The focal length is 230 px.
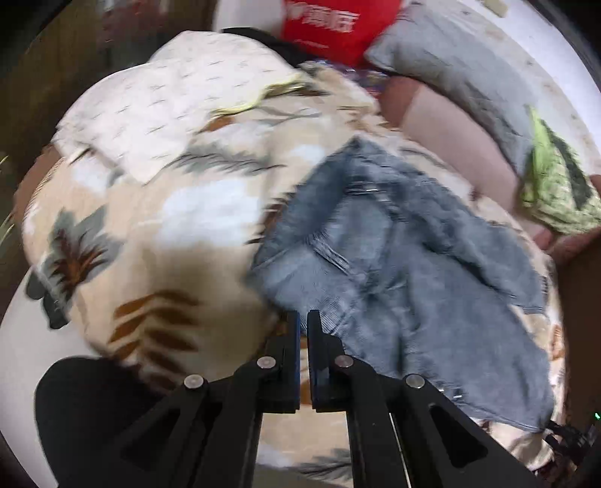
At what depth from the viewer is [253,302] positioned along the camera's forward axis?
0.18 metres

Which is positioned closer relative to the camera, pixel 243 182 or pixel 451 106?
pixel 243 182

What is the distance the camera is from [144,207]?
0.637 ft

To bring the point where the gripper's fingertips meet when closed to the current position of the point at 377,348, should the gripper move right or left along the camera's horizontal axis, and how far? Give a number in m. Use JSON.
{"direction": "right", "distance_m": 0.063}

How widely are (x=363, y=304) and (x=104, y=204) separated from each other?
284 mm

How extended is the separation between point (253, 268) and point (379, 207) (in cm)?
15.0

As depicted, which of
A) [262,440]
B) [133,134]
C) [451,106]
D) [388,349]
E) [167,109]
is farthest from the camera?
[451,106]

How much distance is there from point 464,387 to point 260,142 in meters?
0.39

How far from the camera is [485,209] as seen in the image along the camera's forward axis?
0.44 meters

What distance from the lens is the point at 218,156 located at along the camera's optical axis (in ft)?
0.84

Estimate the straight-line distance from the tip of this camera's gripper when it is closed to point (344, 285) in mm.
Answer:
64

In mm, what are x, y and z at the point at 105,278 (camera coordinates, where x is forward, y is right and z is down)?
(154, -175, 18)

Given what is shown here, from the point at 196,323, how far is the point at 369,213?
19.6cm

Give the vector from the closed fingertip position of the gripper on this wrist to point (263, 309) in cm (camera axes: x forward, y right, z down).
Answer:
(5.4, -2.9, 0.7)

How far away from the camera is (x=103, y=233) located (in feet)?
0.55

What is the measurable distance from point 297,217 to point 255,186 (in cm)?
6.9

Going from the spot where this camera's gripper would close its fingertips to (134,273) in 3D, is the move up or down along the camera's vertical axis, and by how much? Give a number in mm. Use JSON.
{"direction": "up", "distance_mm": 21}

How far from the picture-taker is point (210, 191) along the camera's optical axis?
223 millimetres

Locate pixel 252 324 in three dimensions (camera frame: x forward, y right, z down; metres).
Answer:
(0.176, -0.037, 0.052)

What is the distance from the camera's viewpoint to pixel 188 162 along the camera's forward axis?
0.792 ft

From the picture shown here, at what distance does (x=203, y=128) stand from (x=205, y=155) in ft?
0.23

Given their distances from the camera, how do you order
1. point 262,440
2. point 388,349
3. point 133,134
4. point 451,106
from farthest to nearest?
1. point 451,106
2. point 133,134
3. point 388,349
4. point 262,440

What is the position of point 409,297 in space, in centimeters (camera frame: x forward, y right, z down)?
(20.0, 10.5, 3.8)

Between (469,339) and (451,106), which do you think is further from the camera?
(451,106)

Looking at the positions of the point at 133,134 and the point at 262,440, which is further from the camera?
the point at 133,134

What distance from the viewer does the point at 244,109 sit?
0.33 metres

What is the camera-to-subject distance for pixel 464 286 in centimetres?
24.8
